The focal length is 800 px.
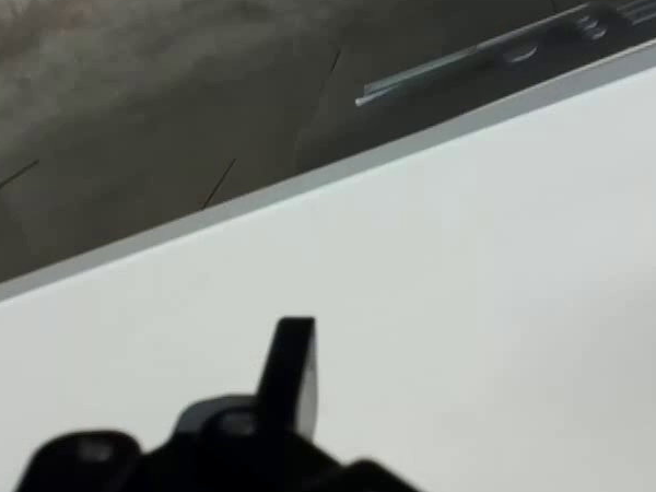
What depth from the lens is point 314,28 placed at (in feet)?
3.885

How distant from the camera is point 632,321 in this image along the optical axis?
410 millimetres

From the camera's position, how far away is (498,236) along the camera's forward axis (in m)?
0.398

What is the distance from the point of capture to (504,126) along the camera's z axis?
1.242ft

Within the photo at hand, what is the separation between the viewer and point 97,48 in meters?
1.211

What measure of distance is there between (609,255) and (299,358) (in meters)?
0.297

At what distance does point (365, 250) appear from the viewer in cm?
40.5

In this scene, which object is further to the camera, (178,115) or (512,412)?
(178,115)

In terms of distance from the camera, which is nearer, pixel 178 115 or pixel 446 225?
pixel 446 225

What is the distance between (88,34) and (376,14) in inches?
16.57

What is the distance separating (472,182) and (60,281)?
0.217m

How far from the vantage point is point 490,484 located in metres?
0.452

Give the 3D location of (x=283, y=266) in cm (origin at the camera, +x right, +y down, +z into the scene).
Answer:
(-2.2, 1.1, 41.1)

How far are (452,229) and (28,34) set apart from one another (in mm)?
996

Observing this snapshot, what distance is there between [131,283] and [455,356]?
17.4 centimetres

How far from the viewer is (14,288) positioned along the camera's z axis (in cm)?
44.3

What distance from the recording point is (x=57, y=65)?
122.3 cm

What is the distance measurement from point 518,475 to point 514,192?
16.9cm

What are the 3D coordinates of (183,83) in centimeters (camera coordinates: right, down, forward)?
(-21.4, -24.1, 122.2)

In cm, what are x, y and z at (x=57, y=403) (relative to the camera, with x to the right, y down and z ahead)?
(-14.8, 8.7, 44.9)

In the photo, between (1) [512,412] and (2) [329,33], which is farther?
(2) [329,33]
